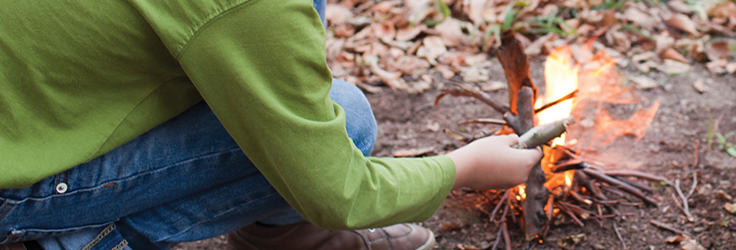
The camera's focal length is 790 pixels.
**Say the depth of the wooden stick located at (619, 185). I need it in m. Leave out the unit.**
1.38

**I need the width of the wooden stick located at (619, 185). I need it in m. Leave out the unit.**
0.01

